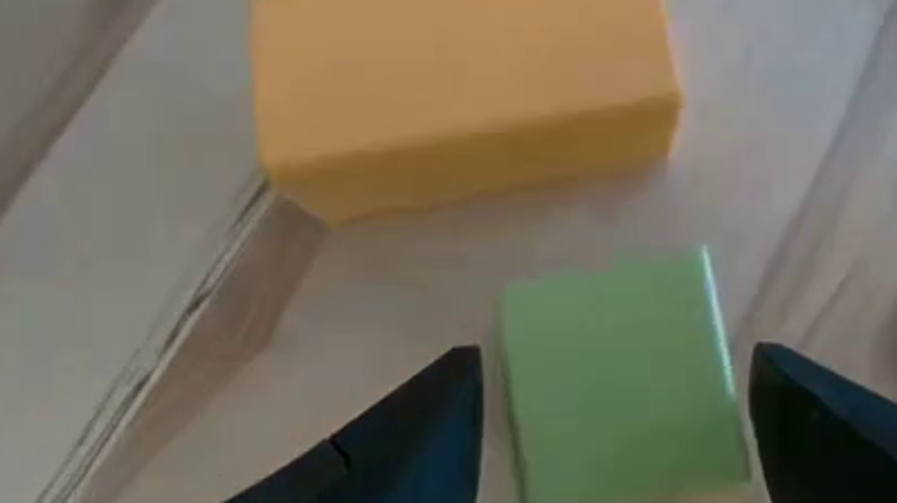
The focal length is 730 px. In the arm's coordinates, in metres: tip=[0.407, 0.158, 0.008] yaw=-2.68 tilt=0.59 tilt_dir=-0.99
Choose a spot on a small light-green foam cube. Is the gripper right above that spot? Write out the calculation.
Small light-green foam cube: pixel (623, 380)
Where the gripper would land: (626, 376)
Gap right in the image ≈ 0.000 m
Gap up in the image ≈ -0.001 m
Image right, in the arm's axes = (cos(yaw), sin(yaw)) = (cos(-2.68), sin(-2.68)) = (-0.895, -0.445)
Image up, in the arm's axes = (-sin(yaw), cos(yaw)) = (0.445, -0.895)
Move = gap right × image right + gap up × image up = 0.000 × (-0.895, -0.445) + (-0.001) × (0.445, -0.895) = (0.000, 0.001) m
Target = tip + move = (0.407, 0.158) + (0.000, 0.001) = (0.407, 0.159) m
Length of the move = √(0.000² + 0.001²) = 0.001 m
Lined up (within 0.02 m)? 0.001 < 0.02, so yes
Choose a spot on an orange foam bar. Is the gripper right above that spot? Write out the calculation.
Orange foam bar: pixel (468, 63)
Where the gripper would land: (626, 376)
Gap right in the image ≈ -0.022 m
Gap up in the image ≈ 0.043 m
Image right, in the arm's axes = (cos(yaw), sin(yaw)) = (cos(-2.68), sin(-2.68)) = (-0.895, -0.445)
Image up, in the arm's axes = (-sin(yaw), cos(yaw)) = (0.445, -0.895)
Move = gap right × image right + gap up × image up = -0.022 × (-0.895, -0.445) + 0.043 × (0.445, -0.895) = (0.039, -0.029) m
Target = tip + move = (0.407, 0.158) + (0.039, -0.029) = (0.446, 0.129) m
Length of the move = √(0.039² + (-0.029)²) = 0.049 m
Lined up (within 0.02 m)? 0.049 ≥ 0.02, so no
